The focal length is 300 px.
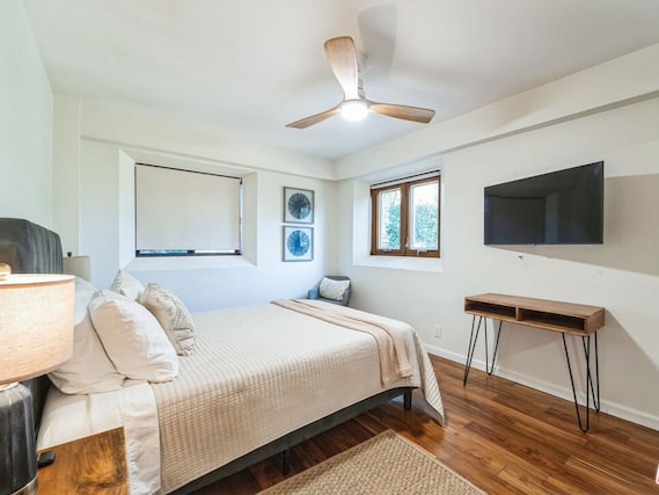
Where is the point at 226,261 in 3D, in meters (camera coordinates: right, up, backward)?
(-1.27, -0.17, -3.86)

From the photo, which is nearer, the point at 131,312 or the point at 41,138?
the point at 131,312

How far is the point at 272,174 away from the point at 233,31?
2.20m

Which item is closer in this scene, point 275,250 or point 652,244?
point 652,244

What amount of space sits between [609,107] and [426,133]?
1.50m

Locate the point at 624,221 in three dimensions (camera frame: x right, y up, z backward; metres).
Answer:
(2.05, 0.18, -2.03)

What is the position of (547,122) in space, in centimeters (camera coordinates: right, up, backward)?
(171, 98, -232)

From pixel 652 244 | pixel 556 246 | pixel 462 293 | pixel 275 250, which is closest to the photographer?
pixel 652 244

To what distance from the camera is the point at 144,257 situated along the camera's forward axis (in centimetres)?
342

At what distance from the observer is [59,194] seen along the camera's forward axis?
274cm

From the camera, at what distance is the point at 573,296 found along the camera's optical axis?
2263mm

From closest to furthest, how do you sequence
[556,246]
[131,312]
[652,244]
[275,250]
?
[131,312] < [652,244] < [556,246] < [275,250]

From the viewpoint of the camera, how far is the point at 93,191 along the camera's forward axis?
2963 mm

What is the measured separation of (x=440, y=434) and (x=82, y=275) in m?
2.86

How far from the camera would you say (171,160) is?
3.38m

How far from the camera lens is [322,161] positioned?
14.4 feet

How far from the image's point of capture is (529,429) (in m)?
1.95

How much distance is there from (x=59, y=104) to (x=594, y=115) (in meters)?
4.24

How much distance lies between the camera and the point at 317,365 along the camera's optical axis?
171 centimetres

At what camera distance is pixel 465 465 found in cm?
166

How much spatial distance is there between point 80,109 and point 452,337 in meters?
4.09

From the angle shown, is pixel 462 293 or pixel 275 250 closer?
pixel 462 293

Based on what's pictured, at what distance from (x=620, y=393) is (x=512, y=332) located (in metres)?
0.77
